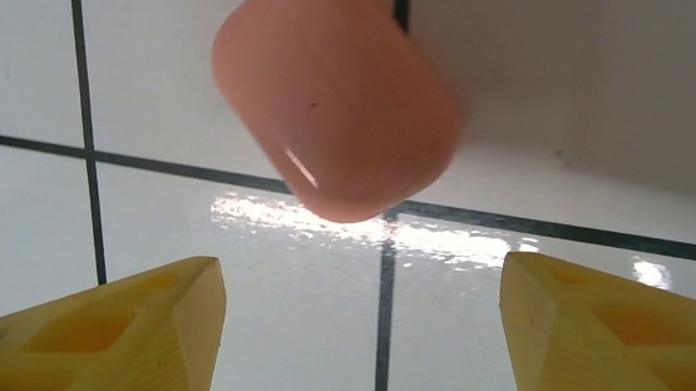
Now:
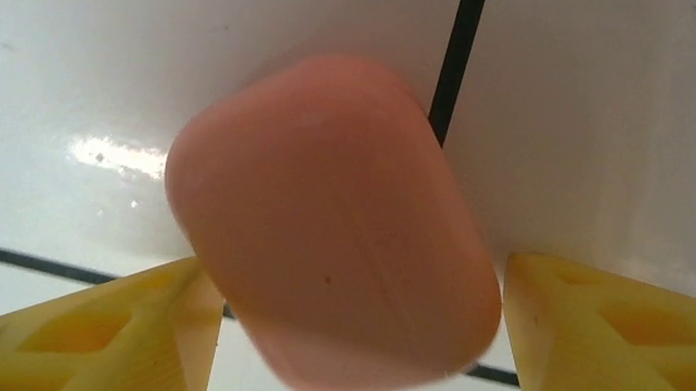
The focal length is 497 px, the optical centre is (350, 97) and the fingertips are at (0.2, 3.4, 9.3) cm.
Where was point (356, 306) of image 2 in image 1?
[338, 123]
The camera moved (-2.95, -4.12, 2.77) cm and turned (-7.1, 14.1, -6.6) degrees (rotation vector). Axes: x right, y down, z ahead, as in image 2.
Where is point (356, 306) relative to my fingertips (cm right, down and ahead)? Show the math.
Same point in image 1: (338, 123)
Lens distortion: small
Without the rotation = (338, 123) rotated by (7.1, -14.1, 6.6) degrees = (213, 52)
Parallax in y = 52 - 306 = -254 px
Pixels from centre = 52 - 97 = -45 px
Depth = (focal length * move down - pixels from centre * move ahead) / parallax = (497 * (-4.12) - (-45) * 2.77) / (-254) = (-2047.64 - (-124.65)) / (-254) = -1922.99 / (-254) = 7.6 cm
Right of the camera = (x - centre x) * depth / focal length = (356 - 350) * 7.6 / 497 = 0.1 cm
Down from the camera = (y - centre y) * depth / focal length = (306 - 97) * 7.6 / 497 = 3.2 cm
From the fingertips = (right, down, depth) - fingertips = (0.1, 3.2, 7.6) - (0.2, 3.4, 9.3) = (-0.1, -0.2, -1.7) cm
If I closed now, would that point be between the fingertips? maybe
